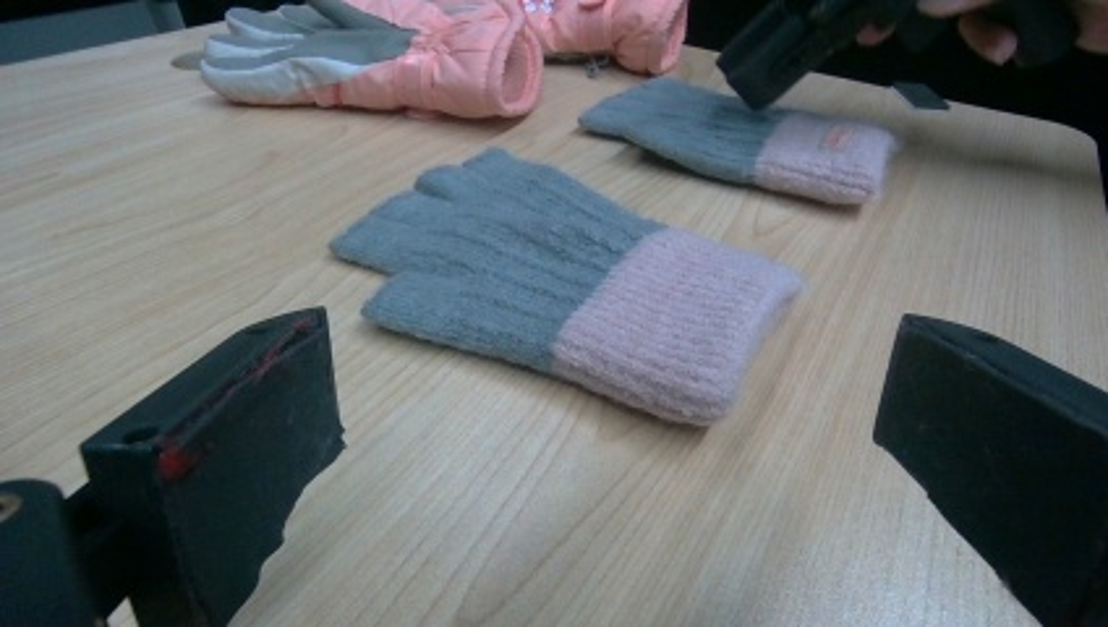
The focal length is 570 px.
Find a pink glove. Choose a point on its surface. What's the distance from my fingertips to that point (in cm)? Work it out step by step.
Where the fingertips would meet: at (602, 351), depth ≈ 11.4 cm
Pink glove: at (432, 56), depth ≈ 29.9 cm
Ahead = object depth - fingertip depth = 29.9 - 11.4 = 18.5 cm
Right of the fingertips ≈ -7.4 cm
Down from the fingertips ≈ -14.4 cm
Straight-line distance = sqrt(ahead^2 + right^2 + down^2) = sqrt(18.5^2 + (-7.4)^2 + (-14.4)^2) = 24.6 cm
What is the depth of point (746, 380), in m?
0.174
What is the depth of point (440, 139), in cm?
30.1
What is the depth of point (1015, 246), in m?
0.238
